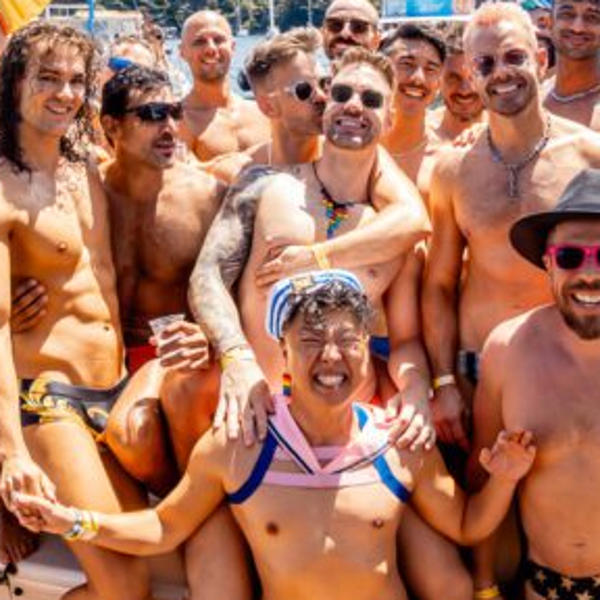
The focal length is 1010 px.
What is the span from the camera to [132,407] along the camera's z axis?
3.38 metres

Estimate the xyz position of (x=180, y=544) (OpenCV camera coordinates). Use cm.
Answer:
(-38, 79, 338)

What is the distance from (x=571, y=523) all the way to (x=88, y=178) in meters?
1.97

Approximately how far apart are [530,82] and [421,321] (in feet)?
2.90

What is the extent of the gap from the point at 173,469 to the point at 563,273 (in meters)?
1.55

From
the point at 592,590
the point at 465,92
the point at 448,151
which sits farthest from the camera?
the point at 465,92

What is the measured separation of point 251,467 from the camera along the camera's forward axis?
3001 mm

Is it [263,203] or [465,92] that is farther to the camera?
[465,92]

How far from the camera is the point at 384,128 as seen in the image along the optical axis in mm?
3458

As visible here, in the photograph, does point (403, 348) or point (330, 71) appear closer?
point (403, 348)

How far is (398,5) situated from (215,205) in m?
33.1

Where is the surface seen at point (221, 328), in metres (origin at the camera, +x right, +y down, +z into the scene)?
(-0.23, 0.08, 3.17)

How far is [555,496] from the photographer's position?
2.93 meters

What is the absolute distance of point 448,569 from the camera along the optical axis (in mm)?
3040

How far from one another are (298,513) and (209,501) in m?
0.30

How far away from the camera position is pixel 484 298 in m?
3.39

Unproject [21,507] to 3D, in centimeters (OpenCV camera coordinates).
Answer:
(-77, 58, 299)

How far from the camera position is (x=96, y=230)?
11.5ft

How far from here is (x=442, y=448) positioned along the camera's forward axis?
3.33m

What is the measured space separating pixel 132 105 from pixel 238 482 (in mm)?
1380

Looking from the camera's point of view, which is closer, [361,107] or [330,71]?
[361,107]

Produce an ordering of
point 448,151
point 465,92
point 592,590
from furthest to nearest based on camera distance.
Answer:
1. point 465,92
2. point 448,151
3. point 592,590

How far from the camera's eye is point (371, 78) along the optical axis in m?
3.26
